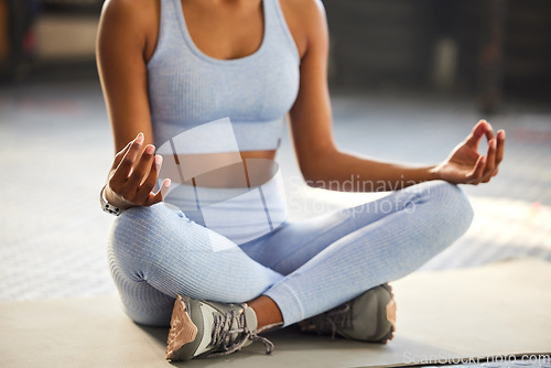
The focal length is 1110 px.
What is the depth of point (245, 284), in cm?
214.4
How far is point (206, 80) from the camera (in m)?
2.26
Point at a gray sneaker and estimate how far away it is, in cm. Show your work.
Position in the image: (211, 329)
Edge pixels: (169, 332), (271, 326)
Apparent size = √((271 - 169)² + (332 - 326)²) = 102 px
True size ≈ 19.3 cm
Distance from the camera = focal length × true size / apparent size = 1110 × 19.3 / 102 = 210.0 cm
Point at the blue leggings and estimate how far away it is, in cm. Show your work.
Position in the image: (280, 253)
Edge pixels: (111, 273), (465, 230)
Apparent size = √((465 - 111)² + (273 - 230)²) = 357 px
True size ≈ 71.5 cm
Distance from the camera = focal length × true size / apparent size = 1110 × 71.5 / 357 = 222.3 cm
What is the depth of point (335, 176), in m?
2.39
